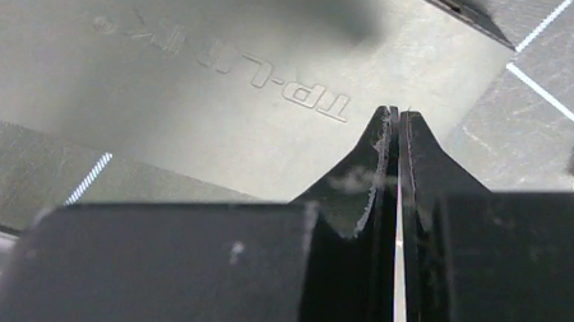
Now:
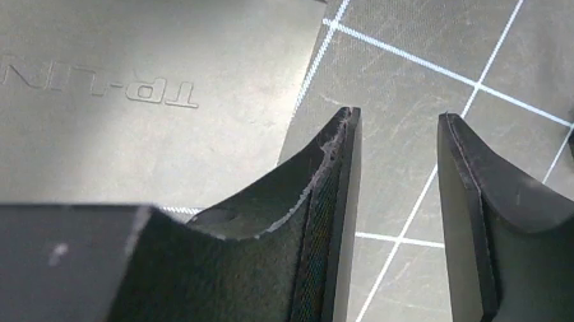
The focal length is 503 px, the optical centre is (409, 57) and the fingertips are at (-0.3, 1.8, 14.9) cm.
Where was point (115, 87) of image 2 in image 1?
[275, 82]
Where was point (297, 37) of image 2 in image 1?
[470, 77]
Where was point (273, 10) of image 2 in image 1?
[457, 45]
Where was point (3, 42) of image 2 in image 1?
[187, 14]
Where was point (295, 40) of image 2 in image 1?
[467, 79]
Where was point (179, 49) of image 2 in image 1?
[348, 60]
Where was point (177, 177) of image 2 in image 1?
[304, 181]
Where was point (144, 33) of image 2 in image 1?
[320, 36]
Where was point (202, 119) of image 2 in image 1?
[346, 134]
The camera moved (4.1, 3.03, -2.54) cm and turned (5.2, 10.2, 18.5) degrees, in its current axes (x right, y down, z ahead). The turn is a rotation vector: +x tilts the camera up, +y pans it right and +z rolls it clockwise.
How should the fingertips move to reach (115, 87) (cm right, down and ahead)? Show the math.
Match in image 1: (275, 82)
Lens distortion: small
With the camera's turn undone = (275, 82) rotated by (-5.2, -10.2, -18.5) degrees = (196, 190)
Disparity in y = 190 - 87 = 103 px
Pixels from centre = 190 - 57 = 133 px
Depth = (focal length * move down - pixels from centre * move ahead) / disparity = (503 * 3.03 - 133 * (-2.54)) / 103 = (1524.09 - (-337.82)) / 103 = 1861.91 / 103 = 18.1 cm
Right of the camera = (x - centre x) * depth / focal length = (115 - 409) * 18.1 / 503 = -10.6 cm
Down from the camera = (y - centre y) * depth / focal length = (87 - 57) * 18.1 / 503 = 1.1 cm
Offset = (right, down, depth) - fingertips = (-10.6, 1.1, 18.1) - (-0.3, 1.8, 14.9) = (-10.3, -0.7, 3.2) cm
Between the fingers? no
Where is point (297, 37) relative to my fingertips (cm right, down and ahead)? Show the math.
Match in image 1: (470, 77)
Lens distortion: small
With the camera's turn undone = (470, 77) rotated by (-5.2, -10.2, -18.5) degrees = (392, 116)
Disparity in x = 392 - 297 = 95 px
Pixels from centre = 392 - 409 = -17 px
Depth = (focal length * move right - pixels from centre * move ahead) / disparity = (503 * 4.1 - (-17) * (-2.54)) / 95 = (2062.3 - 43.18) / 95 = 2019.12 / 95 = 21.3 cm
Right of the camera = (x - centre x) * depth / focal length = (297 - 409) * 21.3 / 503 = -4.7 cm
Down from the camera = (y - centre y) * depth / focal length = (37 - 57) * 21.3 / 503 = -0.8 cm
Offset = (right, down, depth) - fingertips = (-4.7, -0.8, 21.3) - (-0.3, 1.8, 14.9) = (-4.4, -2.6, 6.4) cm
Between the fingers? no
